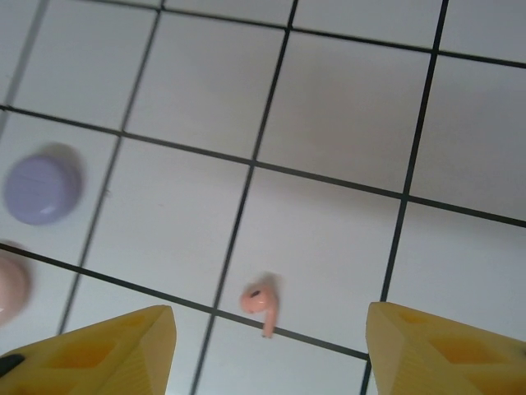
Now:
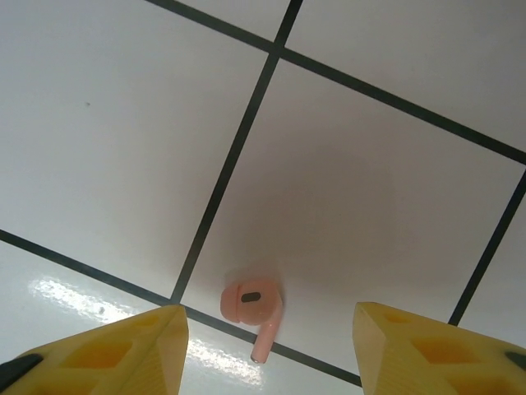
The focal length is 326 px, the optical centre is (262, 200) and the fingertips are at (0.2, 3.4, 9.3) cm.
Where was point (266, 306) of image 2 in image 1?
[263, 298]
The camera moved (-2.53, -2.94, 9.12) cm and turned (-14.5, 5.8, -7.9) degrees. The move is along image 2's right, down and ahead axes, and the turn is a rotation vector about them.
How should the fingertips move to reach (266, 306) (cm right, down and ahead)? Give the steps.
Match in image 1: (263, 298)
Lens distortion: small
Without the rotation = (263, 298) rotated by (14.5, -5.8, 7.9) degrees = (223, 210)
Shift in y = 210 − 306 = -96 px
Pixels from centre = 210 − 200 = 10 px
Depth = (focal length × move down − pixels from centre × move ahead) / shift = (326 × (-2.94) − 10 × 9.12) / (-96) = (-958.44 − 91.2) / (-96) = -1049.64 / (-96) = 10.9 cm
Right of the camera = (x − centre x) × depth / focal length = (266 − 262) × 10.9 / 326 = 0.1 cm
Down from the camera = (y − centre y) × depth / focal length = (306 − 200) × 10.9 / 326 = 3.5 cm
From the fingertips = (right, down, depth) − fingertips = (0.1, 3.5, 10.9) − (0.2, 3.4, 9.3) = (-0.1, 0.1, 1.6) cm
Is that point where the fingertips would close? maybe
